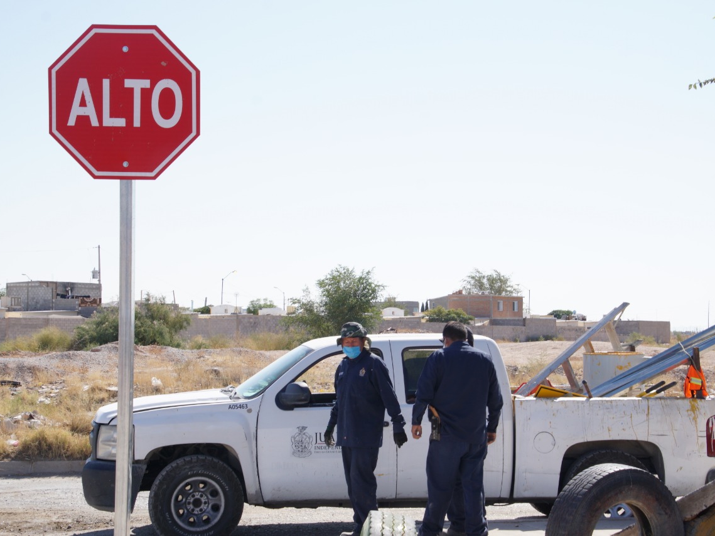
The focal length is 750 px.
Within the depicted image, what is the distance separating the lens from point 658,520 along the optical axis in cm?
443

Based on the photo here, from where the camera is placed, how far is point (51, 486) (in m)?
9.49

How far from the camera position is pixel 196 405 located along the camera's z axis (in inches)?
274

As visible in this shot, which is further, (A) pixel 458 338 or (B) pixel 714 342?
(B) pixel 714 342

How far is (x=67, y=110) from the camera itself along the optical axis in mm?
3270

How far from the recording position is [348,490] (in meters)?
6.59

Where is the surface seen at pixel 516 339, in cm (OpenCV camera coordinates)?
(1109, 500, 5218)

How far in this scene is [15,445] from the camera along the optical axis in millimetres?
10773

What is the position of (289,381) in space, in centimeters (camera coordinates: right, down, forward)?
(-63, 106, 700)

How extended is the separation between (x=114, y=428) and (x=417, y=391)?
2.78m

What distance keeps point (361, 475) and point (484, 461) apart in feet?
4.34

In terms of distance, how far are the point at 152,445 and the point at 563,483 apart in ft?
12.5

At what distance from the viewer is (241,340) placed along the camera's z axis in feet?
138

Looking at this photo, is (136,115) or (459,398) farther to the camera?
(459,398)

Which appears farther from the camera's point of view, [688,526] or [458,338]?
[458,338]

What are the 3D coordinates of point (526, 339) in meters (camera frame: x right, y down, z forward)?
(12.22, 5.16, 54.33)

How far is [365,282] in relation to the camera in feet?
117

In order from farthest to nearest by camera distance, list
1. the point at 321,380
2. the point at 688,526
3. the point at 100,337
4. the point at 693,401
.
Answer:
the point at 100,337, the point at 321,380, the point at 693,401, the point at 688,526

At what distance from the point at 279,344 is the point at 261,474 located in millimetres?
32399

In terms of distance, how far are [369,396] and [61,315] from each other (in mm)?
57661

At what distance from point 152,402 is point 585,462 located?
410cm

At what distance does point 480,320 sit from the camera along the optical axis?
227 ft

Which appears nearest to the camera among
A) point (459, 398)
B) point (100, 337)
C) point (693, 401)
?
point (459, 398)
